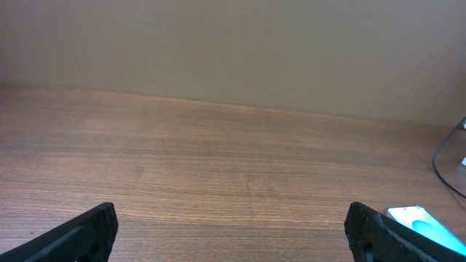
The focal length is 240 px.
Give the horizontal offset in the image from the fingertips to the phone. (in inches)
right by 10.5 inches

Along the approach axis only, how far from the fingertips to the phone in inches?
7.2 inches

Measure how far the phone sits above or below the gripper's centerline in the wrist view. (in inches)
down by 7.6 inches

